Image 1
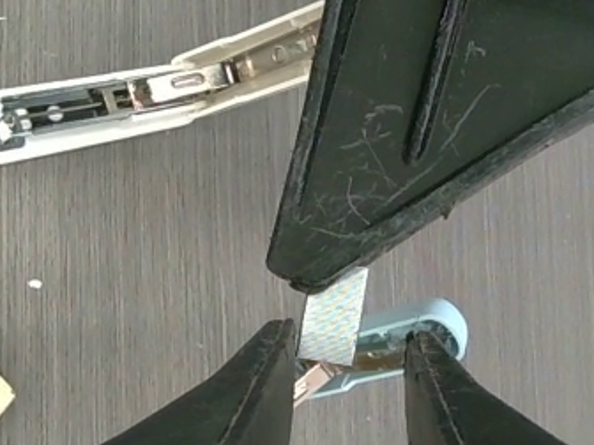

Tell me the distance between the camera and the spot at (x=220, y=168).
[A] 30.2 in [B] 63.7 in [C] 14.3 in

C

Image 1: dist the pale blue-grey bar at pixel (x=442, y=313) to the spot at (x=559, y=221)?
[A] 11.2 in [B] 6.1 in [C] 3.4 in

A

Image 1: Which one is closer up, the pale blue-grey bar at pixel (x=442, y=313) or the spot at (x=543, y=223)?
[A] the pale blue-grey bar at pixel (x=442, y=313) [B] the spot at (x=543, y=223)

A

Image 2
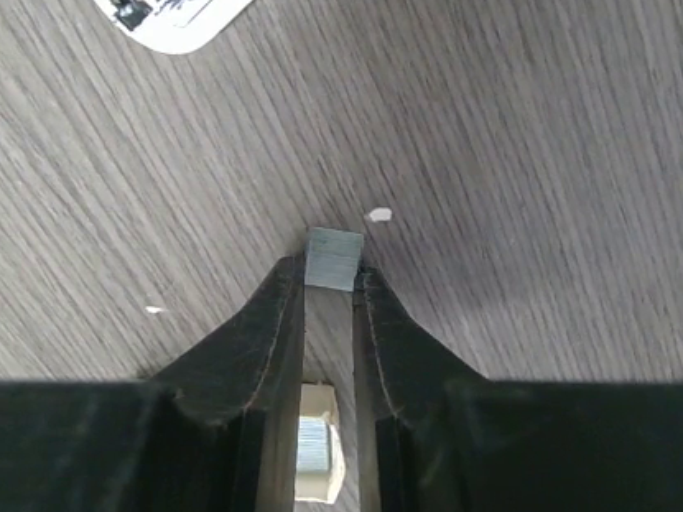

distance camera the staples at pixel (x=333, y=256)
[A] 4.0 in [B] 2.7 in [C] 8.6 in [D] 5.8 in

D

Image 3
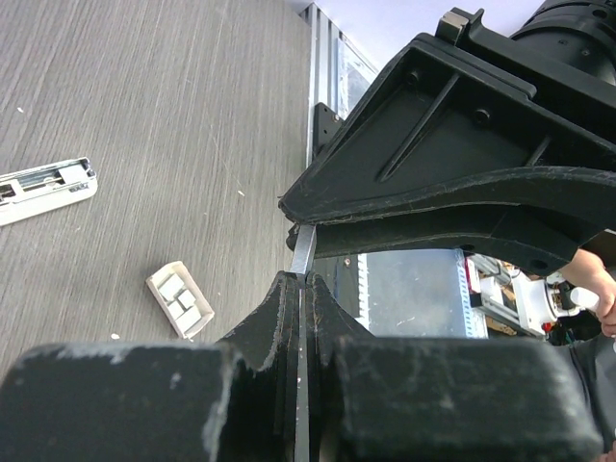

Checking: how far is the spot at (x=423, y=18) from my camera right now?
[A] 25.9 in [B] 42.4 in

A

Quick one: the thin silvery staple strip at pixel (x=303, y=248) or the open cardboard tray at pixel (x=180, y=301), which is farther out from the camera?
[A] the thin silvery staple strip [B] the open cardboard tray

B

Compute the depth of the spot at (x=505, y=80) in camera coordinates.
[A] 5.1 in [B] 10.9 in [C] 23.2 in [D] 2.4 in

A

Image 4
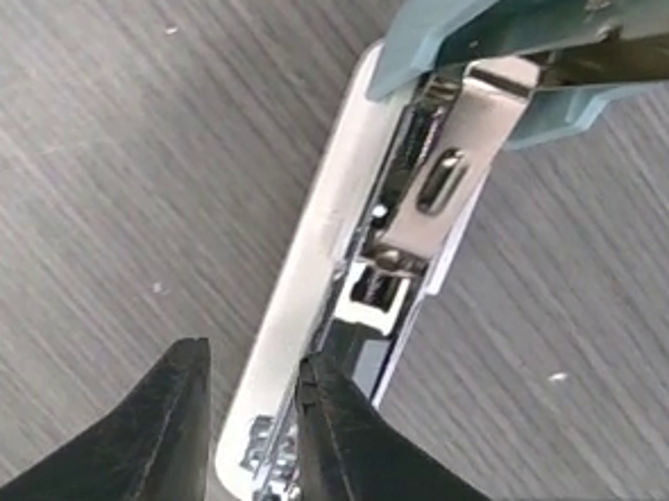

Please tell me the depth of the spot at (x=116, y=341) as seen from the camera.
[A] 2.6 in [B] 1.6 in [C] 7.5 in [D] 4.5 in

C

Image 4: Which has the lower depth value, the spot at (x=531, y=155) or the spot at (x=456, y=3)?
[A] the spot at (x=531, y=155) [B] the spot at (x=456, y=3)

B

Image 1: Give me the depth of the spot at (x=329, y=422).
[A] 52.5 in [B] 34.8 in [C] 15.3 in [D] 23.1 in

C

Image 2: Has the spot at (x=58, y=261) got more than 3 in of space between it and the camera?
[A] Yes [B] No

A

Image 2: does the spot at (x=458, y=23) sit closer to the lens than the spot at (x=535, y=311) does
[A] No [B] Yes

B

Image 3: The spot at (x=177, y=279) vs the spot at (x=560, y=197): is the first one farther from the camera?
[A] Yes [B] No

A

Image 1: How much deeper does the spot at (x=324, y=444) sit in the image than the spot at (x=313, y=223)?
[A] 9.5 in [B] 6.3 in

A

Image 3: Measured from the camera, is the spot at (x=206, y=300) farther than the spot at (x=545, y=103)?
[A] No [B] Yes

B

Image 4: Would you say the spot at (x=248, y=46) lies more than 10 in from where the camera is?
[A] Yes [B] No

B

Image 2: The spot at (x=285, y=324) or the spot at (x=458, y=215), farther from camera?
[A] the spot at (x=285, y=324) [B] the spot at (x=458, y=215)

B

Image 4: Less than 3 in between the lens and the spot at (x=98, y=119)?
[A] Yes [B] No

B

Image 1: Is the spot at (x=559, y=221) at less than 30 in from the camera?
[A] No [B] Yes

B

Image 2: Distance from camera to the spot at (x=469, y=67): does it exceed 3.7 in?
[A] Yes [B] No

A

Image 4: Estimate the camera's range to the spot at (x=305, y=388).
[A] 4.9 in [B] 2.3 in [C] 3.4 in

A

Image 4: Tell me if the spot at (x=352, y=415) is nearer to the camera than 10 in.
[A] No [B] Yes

B

